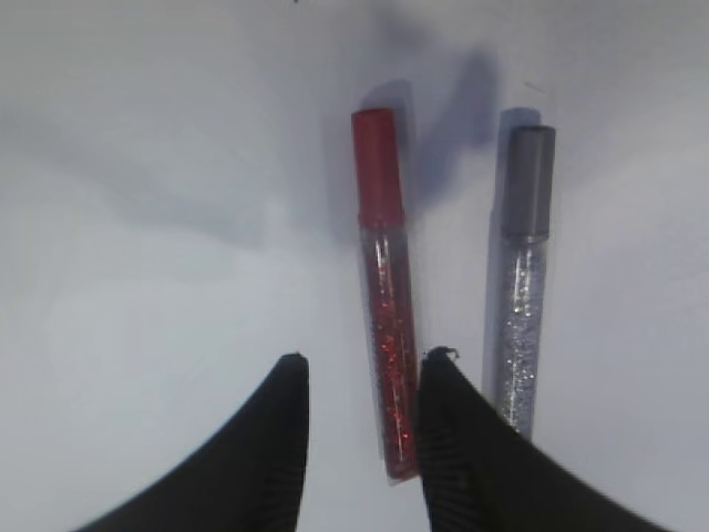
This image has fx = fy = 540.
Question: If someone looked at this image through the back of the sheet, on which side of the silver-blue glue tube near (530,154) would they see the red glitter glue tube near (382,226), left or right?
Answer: right

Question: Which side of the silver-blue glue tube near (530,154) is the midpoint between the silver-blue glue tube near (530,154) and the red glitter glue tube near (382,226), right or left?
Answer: left

